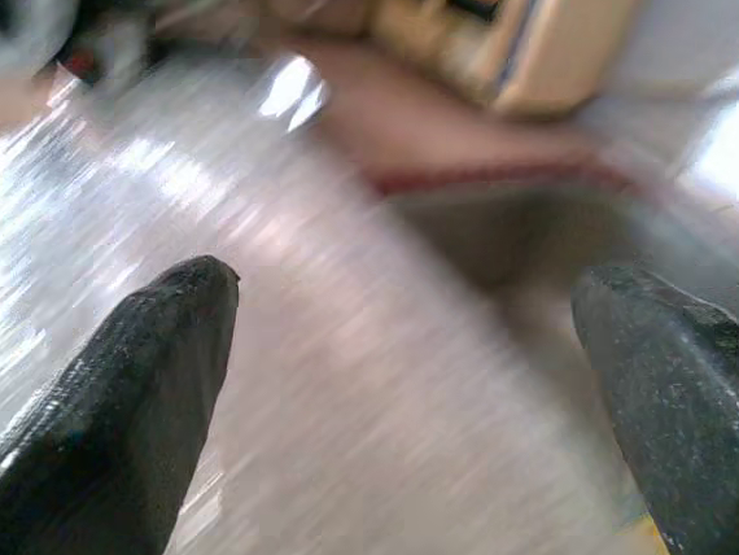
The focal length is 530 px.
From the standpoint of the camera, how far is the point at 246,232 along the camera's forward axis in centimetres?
20.8

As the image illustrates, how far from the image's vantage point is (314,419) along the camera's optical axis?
0.15 meters

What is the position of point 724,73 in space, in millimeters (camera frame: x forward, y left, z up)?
(453, -313, 181)

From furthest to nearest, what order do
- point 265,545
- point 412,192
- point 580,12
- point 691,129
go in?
point 691,129 > point 580,12 > point 412,192 > point 265,545

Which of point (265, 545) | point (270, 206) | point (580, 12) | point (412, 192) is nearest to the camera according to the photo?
point (265, 545)

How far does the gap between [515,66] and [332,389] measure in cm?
36.6

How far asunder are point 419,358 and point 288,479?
2.34 inches

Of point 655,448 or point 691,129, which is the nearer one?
point 655,448

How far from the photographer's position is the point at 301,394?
0.16 meters

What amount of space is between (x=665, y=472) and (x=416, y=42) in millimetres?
495

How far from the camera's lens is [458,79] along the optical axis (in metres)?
0.47

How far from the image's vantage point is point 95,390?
5.9cm

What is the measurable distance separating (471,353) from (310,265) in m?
0.07

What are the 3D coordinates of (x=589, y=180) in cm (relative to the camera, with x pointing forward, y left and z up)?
(45.5, -19.3, 8.5)

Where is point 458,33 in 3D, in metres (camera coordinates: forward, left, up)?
(0.459, -0.080, 0.220)

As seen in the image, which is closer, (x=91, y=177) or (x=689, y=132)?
(x=91, y=177)

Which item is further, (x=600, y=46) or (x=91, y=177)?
(x=600, y=46)

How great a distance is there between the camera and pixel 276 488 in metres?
0.14

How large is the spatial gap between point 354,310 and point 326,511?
2.79 inches

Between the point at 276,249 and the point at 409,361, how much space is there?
0.227ft

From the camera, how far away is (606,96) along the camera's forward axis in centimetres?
52.8

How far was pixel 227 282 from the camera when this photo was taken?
96mm

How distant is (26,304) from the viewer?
0.556 ft
